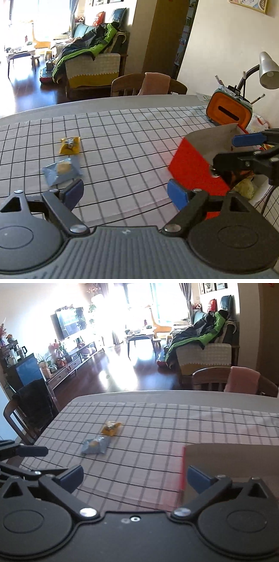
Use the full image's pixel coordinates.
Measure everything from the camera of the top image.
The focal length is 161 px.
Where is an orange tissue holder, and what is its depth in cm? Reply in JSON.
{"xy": [229, 112], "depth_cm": 52.8}
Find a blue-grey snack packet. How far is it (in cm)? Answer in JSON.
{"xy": [62, 170], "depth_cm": 32.4}
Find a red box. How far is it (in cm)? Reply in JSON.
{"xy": [194, 170], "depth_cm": 31.1}
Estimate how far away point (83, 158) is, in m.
0.382
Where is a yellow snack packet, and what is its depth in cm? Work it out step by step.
Position in the image: (70, 145)
Edge pixels: (60, 146), (80, 146)
Span in the image = 80 − 60 = 20 px
Physical span ≈ 4.9 cm
Distance from the camera = focal length × physical span / span in the image = 161 × 4.9 / 20 = 39.4 cm
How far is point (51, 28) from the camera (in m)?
3.171
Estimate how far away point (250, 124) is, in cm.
62.8
